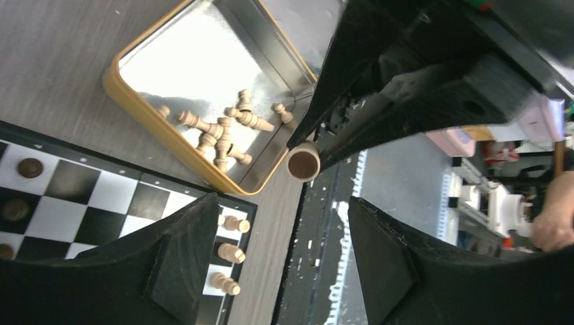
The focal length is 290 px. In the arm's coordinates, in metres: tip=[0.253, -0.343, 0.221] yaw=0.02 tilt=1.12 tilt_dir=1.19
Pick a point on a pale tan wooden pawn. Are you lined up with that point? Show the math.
Pale tan wooden pawn: at (220, 281)
Going straight down, the gripper lands at: (167, 196)
Error right in the image ≈ 0.055 m
Error up in the image ≈ -0.090 m
Image right, in the arm's axes = (cos(yaw), sin(yaw)) = (cos(0.02), sin(0.02)) = (1.000, 0.020)
Image up, in the arm's axes = (-sin(yaw), cos(yaw)) = (-0.020, 1.000)
Move = error right · image right + error up · image up = 0.055 · (1.000, 0.020) + (-0.090) · (-0.020, 1.000) = (0.057, -0.089) m
Target = tip + move = (0.253, -0.343) + (0.057, -0.089) = (0.310, -0.432) m
Distance to move = √(0.057² + (-0.089)²) = 0.106 m
Lined up (within 0.02 m)? 0.106 ≥ 0.02, so no
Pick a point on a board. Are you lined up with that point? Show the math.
Board: at (94, 198)
Going straight down, the gripper lands at: (167, 196)
Error right in the image ≈ -0.063 m
Error up in the image ≈ -0.001 m
Image right, in the arm's axes = (cos(yaw), sin(yaw)) = (cos(0.02), sin(0.02)) = (1.000, 0.020)
Image up, in the arm's axes = (-sin(yaw), cos(yaw)) = (-0.020, 1.000)
Move = error right · image right + error up · image up = -0.063 · (1.000, 0.020) + (-0.001) · (-0.020, 1.000) = (-0.063, -0.002) m
Target = tip + move = (0.253, -0.343) + (-0.063, -0.002) = (0.190, -0.345) m
Distance to move = √((-0.063)² + (-0.002)²) = 0.063 m
Lined up (within 0.02 m)? 0.063 ≥ 0.02, so no
